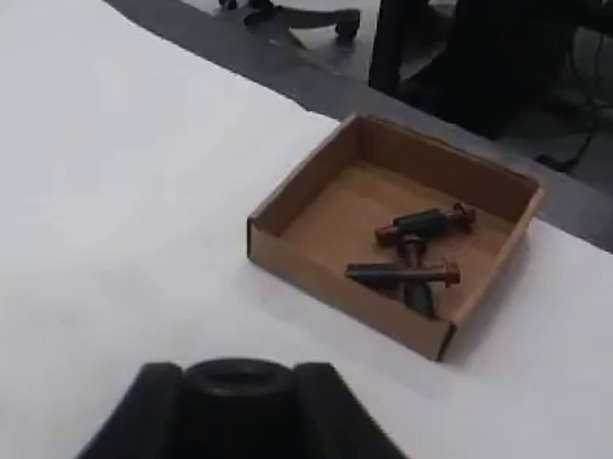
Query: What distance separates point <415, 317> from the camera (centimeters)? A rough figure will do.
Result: 47cm.
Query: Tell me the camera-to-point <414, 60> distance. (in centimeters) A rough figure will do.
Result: 200cm.
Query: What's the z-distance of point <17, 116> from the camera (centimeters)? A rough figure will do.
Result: 63cm.
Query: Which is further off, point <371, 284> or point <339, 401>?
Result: Point <371, 284>.
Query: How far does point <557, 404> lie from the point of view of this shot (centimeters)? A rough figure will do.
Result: 47cm.
